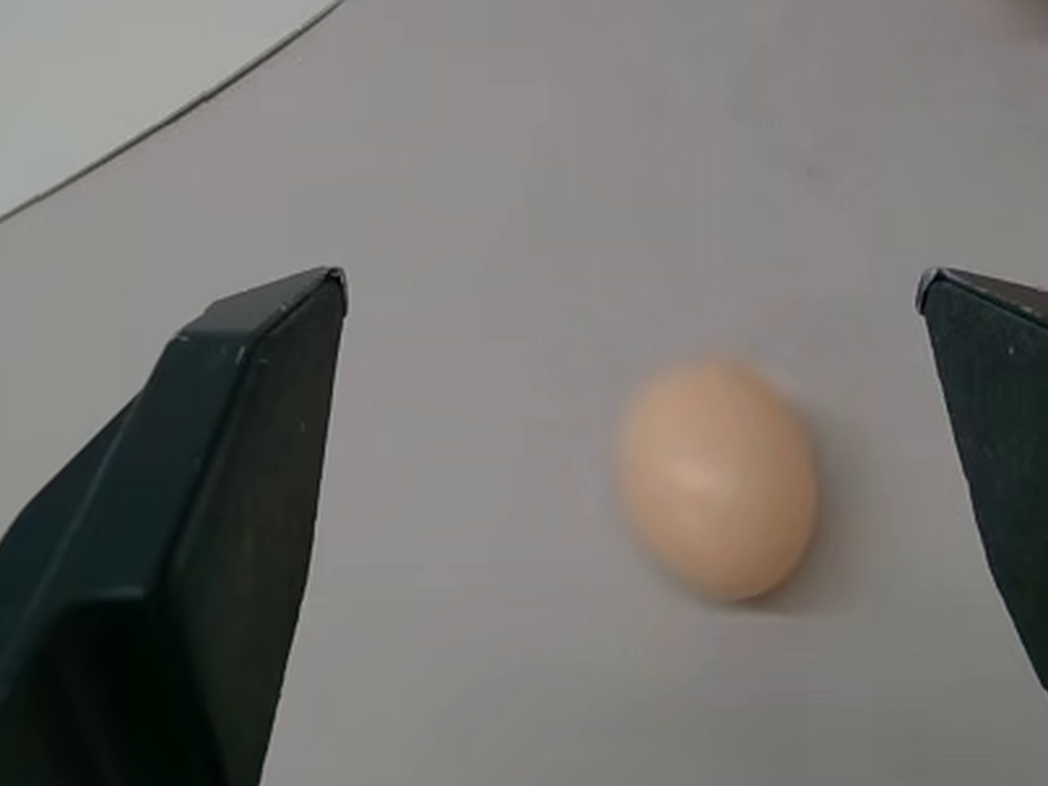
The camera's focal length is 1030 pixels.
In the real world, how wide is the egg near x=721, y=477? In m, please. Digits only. 0.038
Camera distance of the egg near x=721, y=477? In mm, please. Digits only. 186
